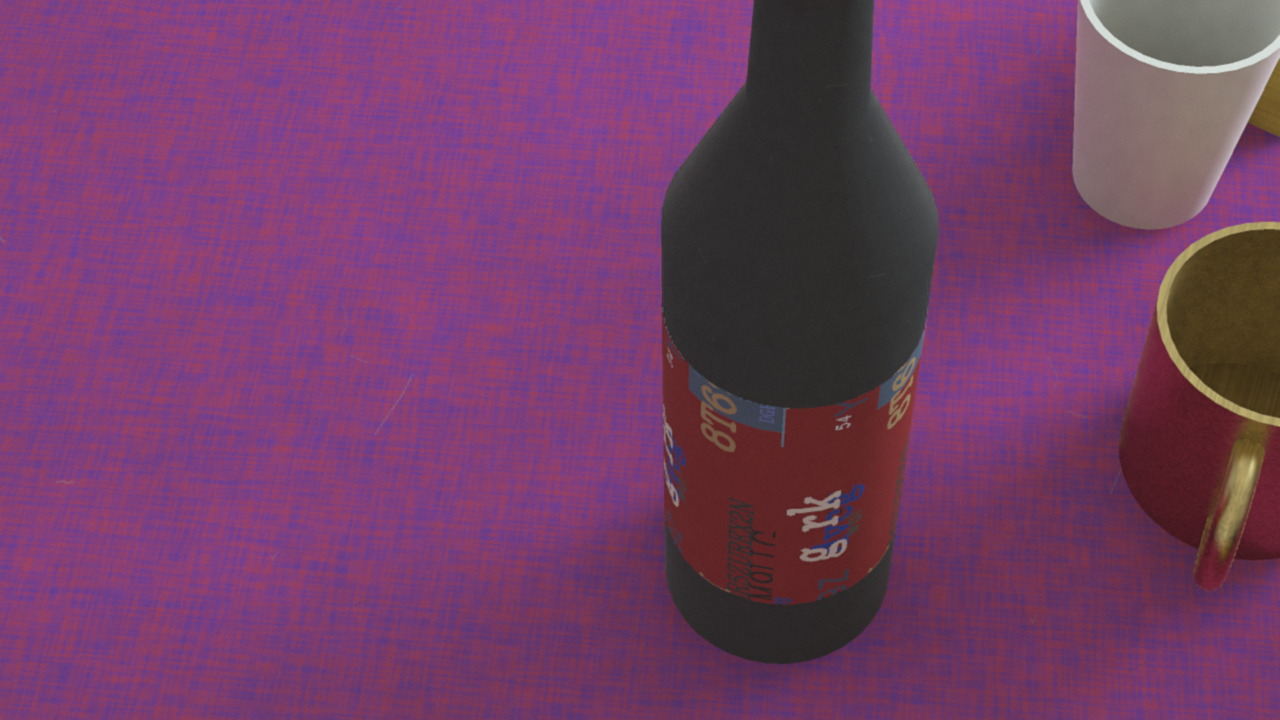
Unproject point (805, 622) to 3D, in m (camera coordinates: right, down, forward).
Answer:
(0.053, 0.084, 0.745)

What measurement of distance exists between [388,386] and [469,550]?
0.247ft

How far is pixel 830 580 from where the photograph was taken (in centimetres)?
72.7

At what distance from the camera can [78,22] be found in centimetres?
93.9

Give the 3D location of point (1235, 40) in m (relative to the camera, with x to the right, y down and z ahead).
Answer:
(0.216, -0.116, 0.846)

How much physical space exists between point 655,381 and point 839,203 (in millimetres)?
246

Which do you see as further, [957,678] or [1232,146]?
[1232,146]

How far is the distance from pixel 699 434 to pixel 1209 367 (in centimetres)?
24.1

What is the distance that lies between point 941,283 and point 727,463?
20.7 cm

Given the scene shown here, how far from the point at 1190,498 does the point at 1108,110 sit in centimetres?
14.4

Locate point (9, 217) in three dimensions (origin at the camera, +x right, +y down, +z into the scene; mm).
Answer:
(-239, -54, 881)

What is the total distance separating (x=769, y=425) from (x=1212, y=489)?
18.7cm

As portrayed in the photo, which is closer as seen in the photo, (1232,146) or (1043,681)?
(1043,681)

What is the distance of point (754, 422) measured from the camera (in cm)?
65.4

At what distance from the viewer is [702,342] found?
0.64 m

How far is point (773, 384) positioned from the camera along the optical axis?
0.64 metres

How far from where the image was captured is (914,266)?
2.038 feet

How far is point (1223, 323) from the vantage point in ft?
2.65

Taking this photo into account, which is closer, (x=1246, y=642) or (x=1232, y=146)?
(x=1246, y=642)

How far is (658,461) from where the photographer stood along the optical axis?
813 mm

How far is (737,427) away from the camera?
659 mm
